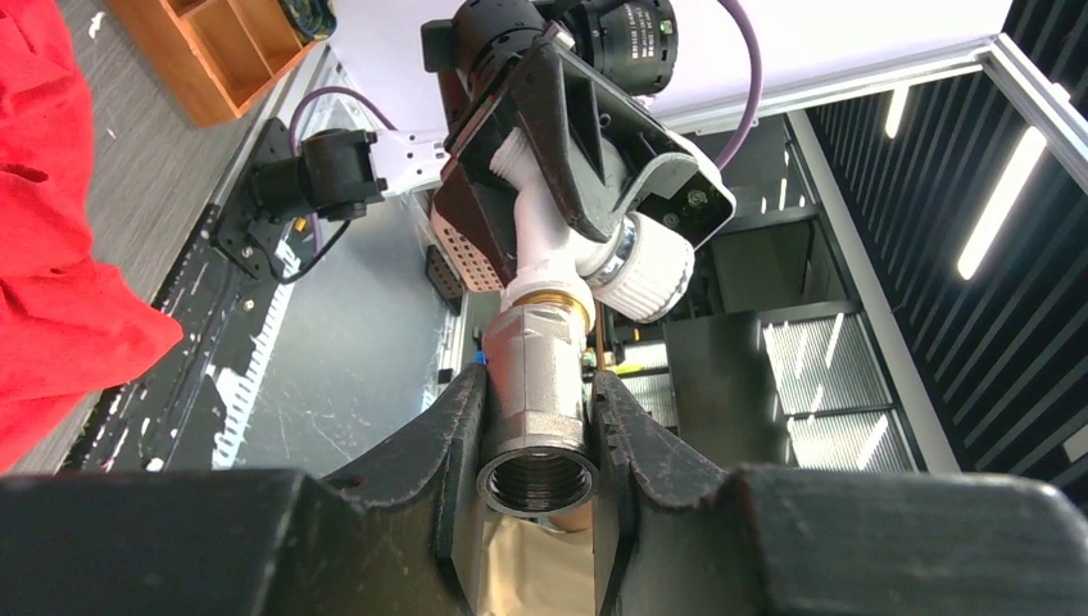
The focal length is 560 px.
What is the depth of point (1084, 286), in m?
2.328
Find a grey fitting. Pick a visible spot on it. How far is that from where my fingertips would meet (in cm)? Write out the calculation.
Where the fingertips would meet: pixel (534, 378), depth ≈ 14.9 cm
Grey fitting: pixel (538, 474), depth ≈ 12.7 cm
Forward = object depth - fingertip depth = 12.7 - 14.9 = -2.2 cm
Right of the fingertips ≈ 0.1 cm
Down from the fingertips ≈ 1.9 cm
Distance = sqrt(forward^2 + right^2 + down^2) = sqrt((-2.2)^2 + 0.1^2 + 1.9^2) = 2.9 cm
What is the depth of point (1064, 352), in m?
2.466
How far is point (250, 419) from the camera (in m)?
0.544
